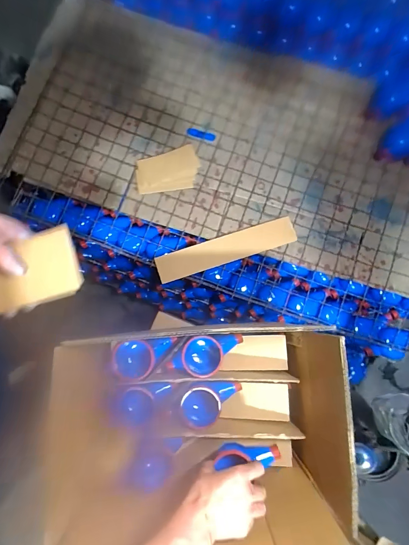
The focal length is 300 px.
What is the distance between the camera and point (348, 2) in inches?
30.59

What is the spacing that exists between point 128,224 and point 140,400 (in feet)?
1.506

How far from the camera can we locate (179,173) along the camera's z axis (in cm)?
81.7

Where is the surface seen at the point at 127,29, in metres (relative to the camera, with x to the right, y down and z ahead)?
(-0.208, -0.657, 0.812)

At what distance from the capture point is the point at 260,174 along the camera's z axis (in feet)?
2.680

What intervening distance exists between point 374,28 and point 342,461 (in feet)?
3.387

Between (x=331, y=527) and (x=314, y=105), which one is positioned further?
(x=314, y=105)

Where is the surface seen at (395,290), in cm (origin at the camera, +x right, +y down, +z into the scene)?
(48.7, 4.5, 76.7)

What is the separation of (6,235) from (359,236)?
77.0 cm

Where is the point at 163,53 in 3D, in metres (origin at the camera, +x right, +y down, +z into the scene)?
(-0.113, -0.605, 0.833)

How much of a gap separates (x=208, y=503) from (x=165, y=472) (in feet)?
0.706

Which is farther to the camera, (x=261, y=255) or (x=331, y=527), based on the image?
(x=261, y=255)

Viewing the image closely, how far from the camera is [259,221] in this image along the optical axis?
2.635 ft

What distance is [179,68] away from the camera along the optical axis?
33.35 inches

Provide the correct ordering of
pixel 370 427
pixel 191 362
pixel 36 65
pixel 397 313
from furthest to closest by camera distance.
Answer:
pixel 36 65 > pixel 397 313 > pixel 370 427 > pixel 191 362

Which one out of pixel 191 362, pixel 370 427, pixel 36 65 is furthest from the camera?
pixel 36 65

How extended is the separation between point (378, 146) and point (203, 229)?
513 millimetres

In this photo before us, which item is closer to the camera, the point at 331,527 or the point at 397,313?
the point at 331,527

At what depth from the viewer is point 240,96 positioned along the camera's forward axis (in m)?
0.835

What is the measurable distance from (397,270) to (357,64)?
0.584 m

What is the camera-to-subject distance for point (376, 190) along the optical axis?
791mm

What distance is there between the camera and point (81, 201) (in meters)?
0.825

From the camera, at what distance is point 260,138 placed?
2.670ft
